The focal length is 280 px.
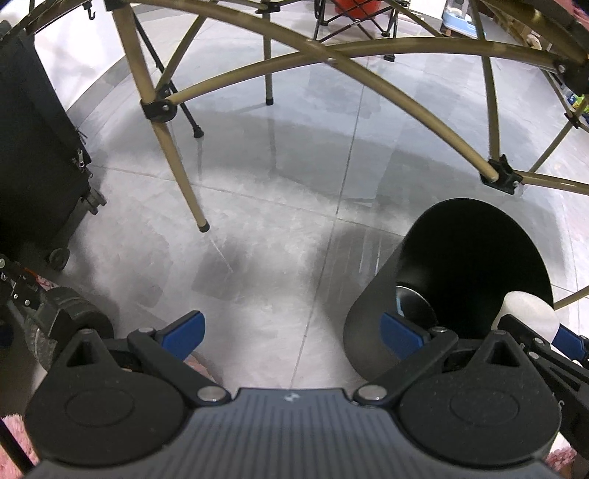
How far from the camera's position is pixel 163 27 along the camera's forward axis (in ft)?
3.613

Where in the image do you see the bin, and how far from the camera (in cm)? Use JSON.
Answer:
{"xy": [460, 265], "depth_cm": 35.4}

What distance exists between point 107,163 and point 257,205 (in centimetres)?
48.7

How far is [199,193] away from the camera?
0.580 metres

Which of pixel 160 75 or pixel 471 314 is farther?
pixel 160 75

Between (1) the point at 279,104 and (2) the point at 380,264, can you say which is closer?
(2) the point at 380,264

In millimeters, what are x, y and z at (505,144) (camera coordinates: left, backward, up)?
(-746, -703, 359)

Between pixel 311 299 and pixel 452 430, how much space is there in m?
0.452

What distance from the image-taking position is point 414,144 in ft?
2.165

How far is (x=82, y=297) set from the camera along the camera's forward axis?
15.08 inches

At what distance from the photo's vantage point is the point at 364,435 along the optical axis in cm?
4.5

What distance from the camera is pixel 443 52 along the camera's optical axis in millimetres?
147

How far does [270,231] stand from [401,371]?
1.594 feet

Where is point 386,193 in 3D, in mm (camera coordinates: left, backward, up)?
(-211, -588, 119)

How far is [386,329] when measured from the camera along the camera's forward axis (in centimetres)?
12.6

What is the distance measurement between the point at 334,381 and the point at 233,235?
33.4 centimetres

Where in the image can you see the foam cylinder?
(526, 313)

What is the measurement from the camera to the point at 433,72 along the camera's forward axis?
2.828 feet

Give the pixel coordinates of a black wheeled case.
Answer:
(33, 166)

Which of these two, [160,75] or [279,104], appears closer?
[279,104]
